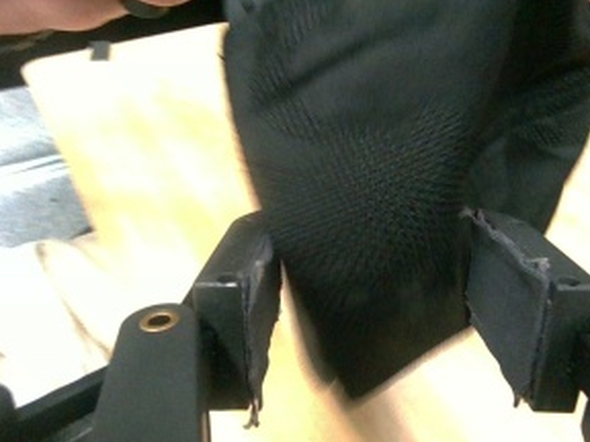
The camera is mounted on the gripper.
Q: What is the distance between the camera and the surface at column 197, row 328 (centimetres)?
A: about 6.9 cm
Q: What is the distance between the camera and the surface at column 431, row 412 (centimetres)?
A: about 26.3 cm
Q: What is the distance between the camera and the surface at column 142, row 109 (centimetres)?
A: about 46.8 cm
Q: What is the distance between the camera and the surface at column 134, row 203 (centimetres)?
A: about 37.6 cm
